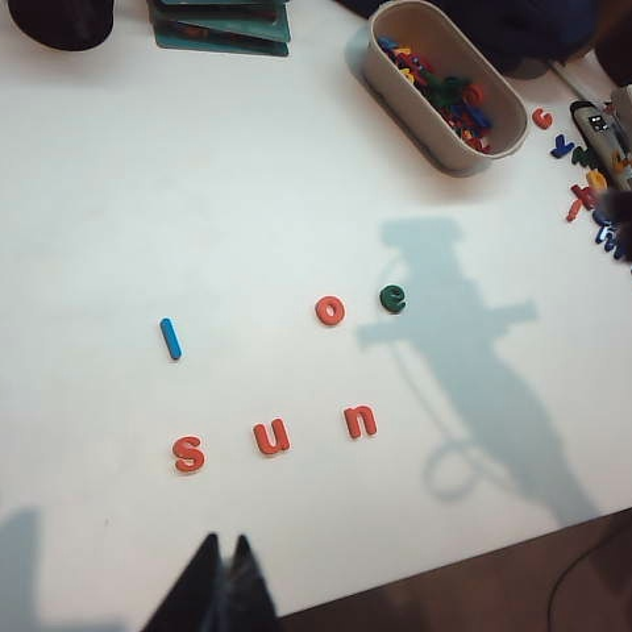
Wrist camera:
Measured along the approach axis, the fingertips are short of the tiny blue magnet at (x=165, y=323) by 31.8 cm.
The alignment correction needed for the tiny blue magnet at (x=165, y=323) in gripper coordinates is 8.1 cm to the left and 13.7 cm down.
